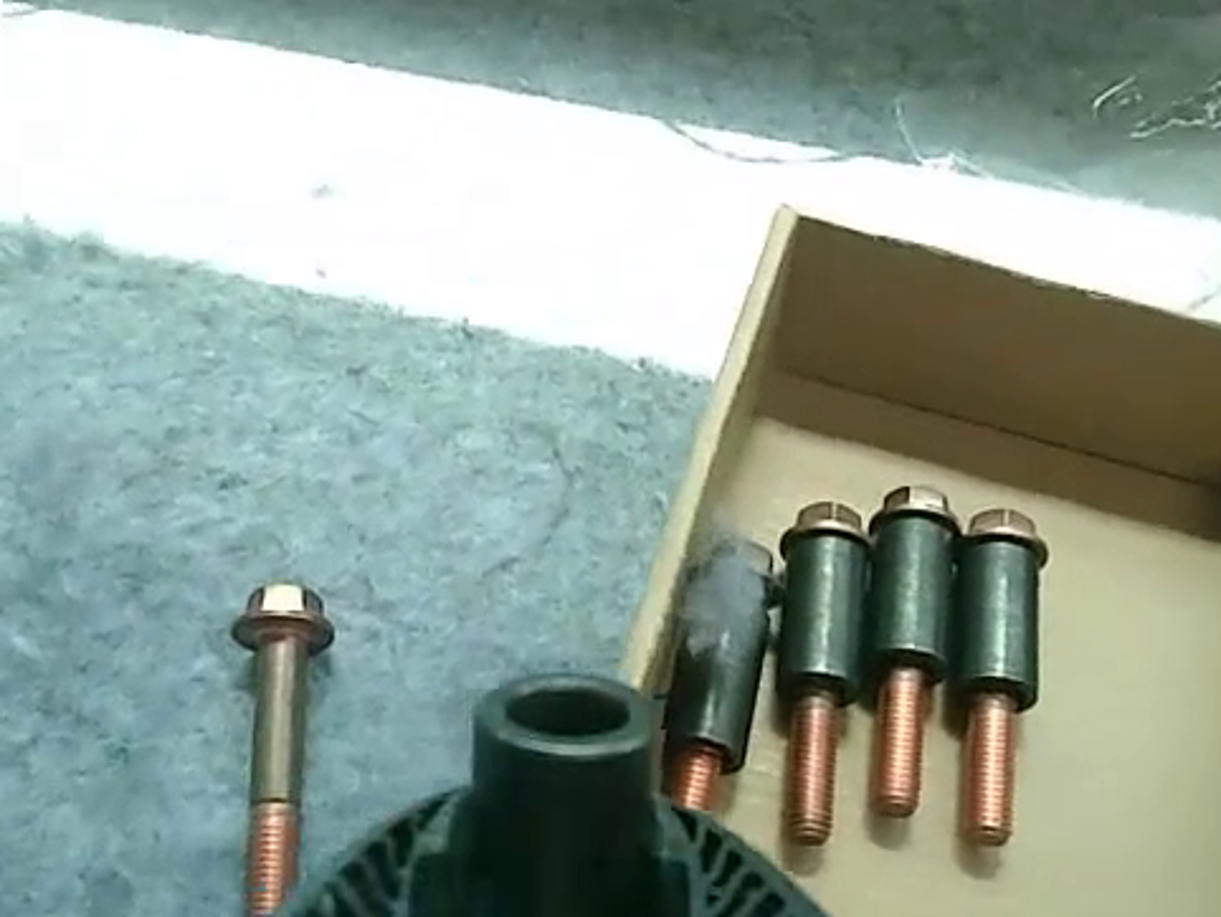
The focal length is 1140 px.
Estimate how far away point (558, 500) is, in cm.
27.1
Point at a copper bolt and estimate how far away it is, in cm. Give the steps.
Position in the image: (991, 715)
Edge pixels: (986, 845), (993, 695)
Apparent size = sqrt((993 - 986)^2 + (845 - 695)^2) = 150 px
Physical size ≈ 3.1 cm
Depth = focal length * physical size / apparent size = 1140 * 3.1 / 150 = 23.6 cm
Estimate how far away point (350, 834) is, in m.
0.23
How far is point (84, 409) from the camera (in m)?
0.27
